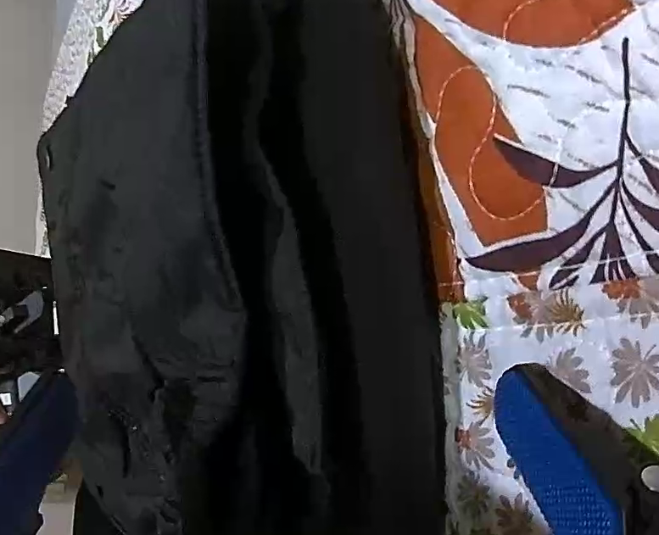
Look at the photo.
Tell me which of pixel [86, 7] and pixel [567, 185] sits nearer to the lens.
Answer: pixel [567, 185]
Okay, pixel [558, 426] versus pixel [416, 26]: which one's closer to the camera?
Answer: pixel [558, 426]
Range to pixel [604, 14]?
Answer: roughly 3.8 inches
Based on this photo, what's the distance between pixel [604, 14] and pixel [416, 26]?
Answer: roughly 2.5 inches
Estimate the camera's range to pixel [601, 231].
Answer: roughly 4.2 inches
What distance separates pixel [594, 389] from the camera?
Answer: roughly 4.3 inches
